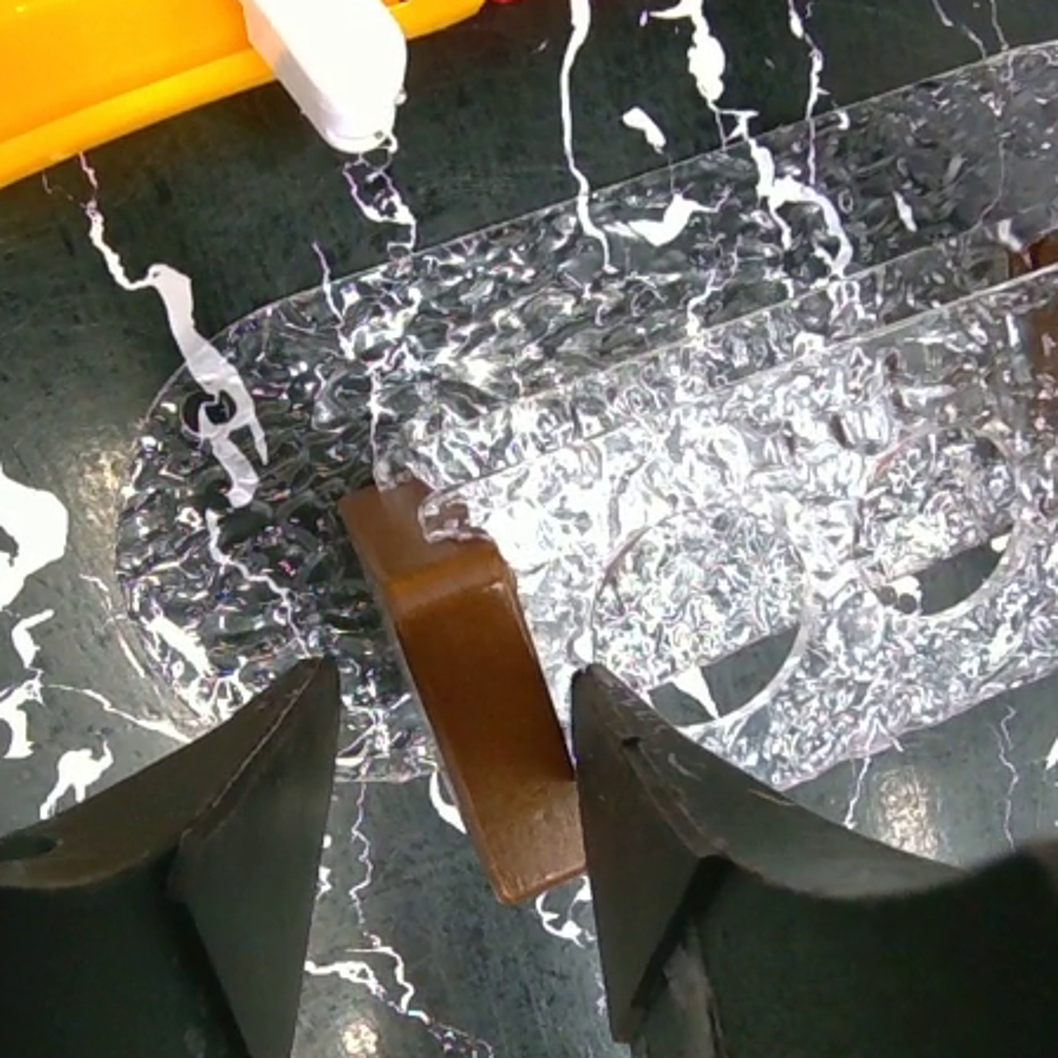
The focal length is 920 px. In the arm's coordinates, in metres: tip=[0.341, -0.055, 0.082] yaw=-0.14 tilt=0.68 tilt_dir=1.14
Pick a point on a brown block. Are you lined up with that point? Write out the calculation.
Brown block: at (447, 596)
Going straight down, the gripper lands at: (452, 682)
Offset right in the image ≈ -0.002 m
Offset up in the image ≈ 0.017 m
Image right, in the arm's axes = (cos(yaw), sin(yaw)) = (cos(-0.14), sin(-0.14)) = (0.990, -0.140)
Image up, in the arm's axes = (-sin(yaw), cos(yaw)) = (0.140, 0.990)
Move = offset right × image right + offset up × image up = -0.002 × (0.990, -0.140) + 0.017 × (0.140, 0.990) = (0.000, 0.017) m
Target = tip + move = (0.341, -0.055) + (0.000, 0.017) = (0.341, -0.038) m
Length of the move = √(0.000² + 0.017²) = 0.017 m
Lined up (within 0.02 m)? 0.017 < 0.02, so yes
